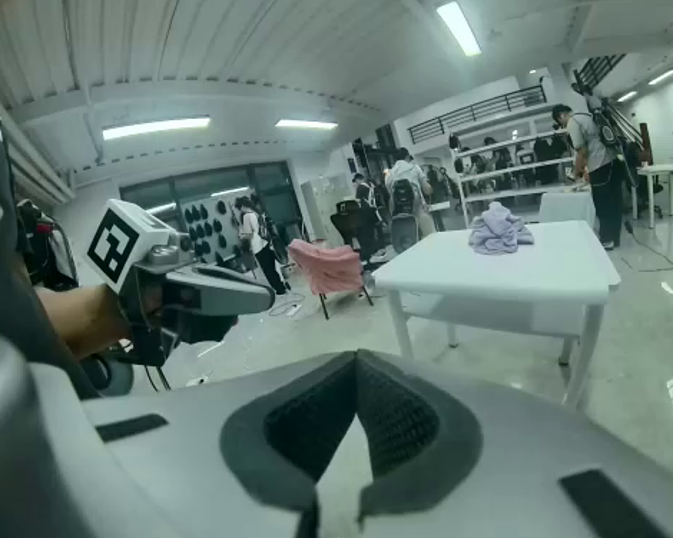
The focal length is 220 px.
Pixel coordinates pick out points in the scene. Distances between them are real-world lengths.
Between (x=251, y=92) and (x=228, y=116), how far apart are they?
76.9cm

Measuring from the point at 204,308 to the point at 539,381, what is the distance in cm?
143.9

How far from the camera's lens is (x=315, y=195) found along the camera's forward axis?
4613 mm

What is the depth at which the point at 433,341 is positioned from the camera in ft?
4.769

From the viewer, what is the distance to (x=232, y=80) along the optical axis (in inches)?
72.20

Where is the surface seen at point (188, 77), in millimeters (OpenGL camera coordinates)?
(-1599, 1910, -1505)

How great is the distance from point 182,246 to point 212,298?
3.42 inches

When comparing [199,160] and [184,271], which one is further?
[199,160]

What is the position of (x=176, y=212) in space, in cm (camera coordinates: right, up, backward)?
(-295.1, 96.8, -343.3)

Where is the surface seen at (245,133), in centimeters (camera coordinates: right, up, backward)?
(-168.3, 238.2, -331.7)

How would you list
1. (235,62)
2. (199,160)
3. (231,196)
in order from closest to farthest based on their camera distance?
(235,62), (199,160), (231,196)

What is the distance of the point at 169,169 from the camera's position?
3.145 meters

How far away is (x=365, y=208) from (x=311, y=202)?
97.11 inches

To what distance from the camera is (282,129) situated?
11.823 ft

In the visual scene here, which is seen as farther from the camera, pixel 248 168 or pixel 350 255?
pixel 248 168

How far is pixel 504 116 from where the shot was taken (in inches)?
86.92

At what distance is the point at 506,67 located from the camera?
2126mm

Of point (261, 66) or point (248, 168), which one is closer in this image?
point (261, 66)

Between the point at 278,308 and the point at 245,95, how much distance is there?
2749 mm

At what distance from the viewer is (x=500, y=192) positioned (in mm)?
2831

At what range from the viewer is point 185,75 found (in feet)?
4.733

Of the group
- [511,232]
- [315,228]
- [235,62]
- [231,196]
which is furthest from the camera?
[315,228]

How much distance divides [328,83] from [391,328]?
3.263 meters
